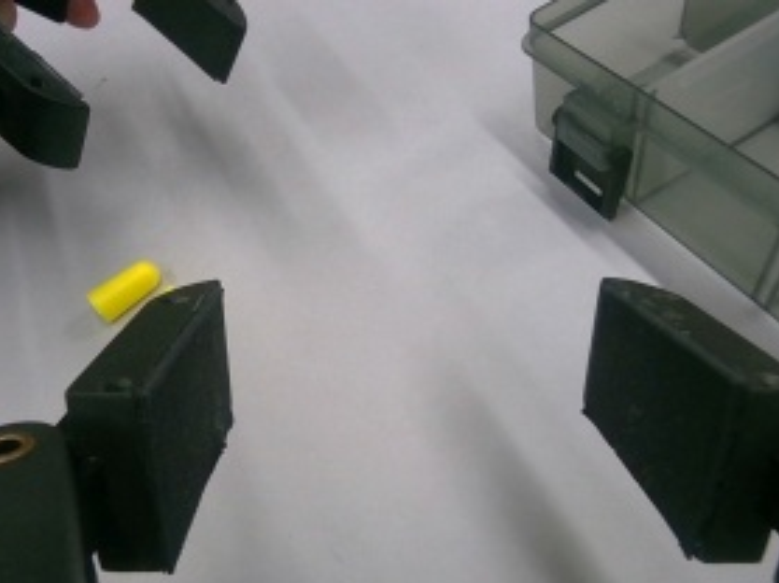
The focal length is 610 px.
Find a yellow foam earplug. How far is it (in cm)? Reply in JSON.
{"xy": [124, 287], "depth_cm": 20.6}
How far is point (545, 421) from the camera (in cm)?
15.6
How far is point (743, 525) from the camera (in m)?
0.071
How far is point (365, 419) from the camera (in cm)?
16.9
